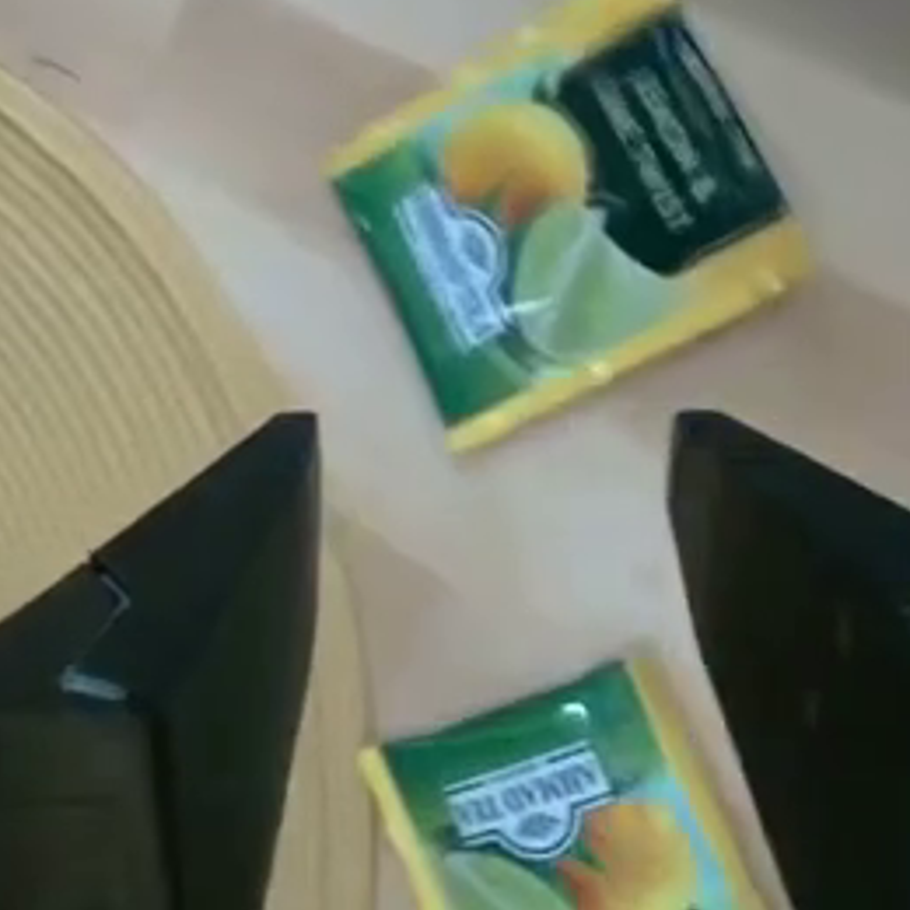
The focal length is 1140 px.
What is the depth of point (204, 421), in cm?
24.8
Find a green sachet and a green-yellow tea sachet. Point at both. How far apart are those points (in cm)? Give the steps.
Green sachet: at (544, 799), depth: about 21.7 cm
Green-yellow tea sachet: at (561, 197), depth: about 21.4 cm
Offset across the image: about 11.5 cm
Depth offset = 21.7 - 21.4 = 0.3 cm
Total distance = sqrt(offset across the image^2 + depth offset^2) = sqrt(11.5^2 + 0.3^2) = 11.5 cm
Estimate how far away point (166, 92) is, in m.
0.255
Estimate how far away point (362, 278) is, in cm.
23.3
